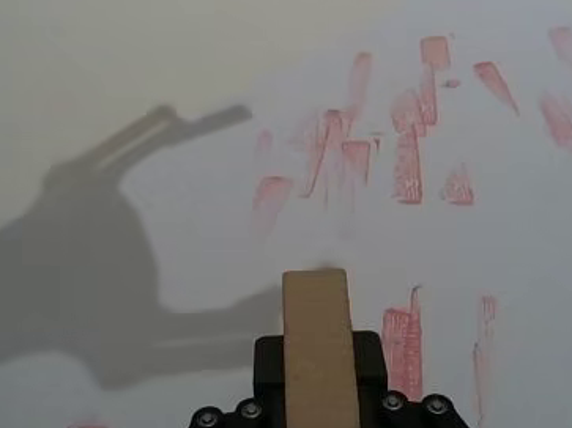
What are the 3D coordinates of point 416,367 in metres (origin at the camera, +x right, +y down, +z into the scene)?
(0.041, 0.048, 0.194)

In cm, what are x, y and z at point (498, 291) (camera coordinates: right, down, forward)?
(7.1, 2.6, 20.7)

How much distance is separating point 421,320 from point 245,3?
0.596ft

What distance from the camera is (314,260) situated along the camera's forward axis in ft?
0.715

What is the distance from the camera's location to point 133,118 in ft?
0.865

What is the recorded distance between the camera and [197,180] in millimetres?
242

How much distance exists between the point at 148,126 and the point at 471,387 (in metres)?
0.162

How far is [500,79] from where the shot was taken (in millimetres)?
262

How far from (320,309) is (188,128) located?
12.4cm

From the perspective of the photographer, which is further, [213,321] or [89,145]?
[89,145]

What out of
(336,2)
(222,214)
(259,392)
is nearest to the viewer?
(259,392)

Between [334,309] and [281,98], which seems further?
[281,98]

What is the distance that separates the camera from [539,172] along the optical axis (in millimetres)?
234

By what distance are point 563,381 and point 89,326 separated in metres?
0.152

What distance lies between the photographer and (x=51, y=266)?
0.223 meters

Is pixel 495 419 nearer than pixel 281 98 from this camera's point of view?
Yes

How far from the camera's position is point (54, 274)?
0.221 m

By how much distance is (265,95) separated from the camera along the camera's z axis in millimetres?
266

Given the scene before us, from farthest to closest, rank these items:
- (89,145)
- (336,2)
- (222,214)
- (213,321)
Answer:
(336,2)
(89,145)
(222,214)
(213,321)

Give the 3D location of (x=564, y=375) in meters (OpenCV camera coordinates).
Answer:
(0.086, 0.050, 0.190)

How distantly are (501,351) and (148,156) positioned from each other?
151 millimetres

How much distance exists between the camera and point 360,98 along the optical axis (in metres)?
0.261

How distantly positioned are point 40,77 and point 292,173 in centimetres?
13.0
